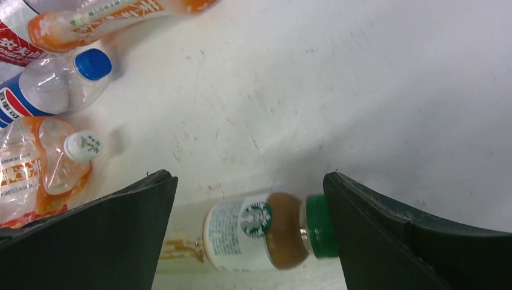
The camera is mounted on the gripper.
Q1. Which way, right or left, must a person slide the blue label near (16, 108) in this image to put it in line with the gripper?
A1. right

Q2. If the gripper's fingertips can go 60 cm, is the bottle near (61, 83) close enough to reach in a straight line? (yes/no)
A2. yes

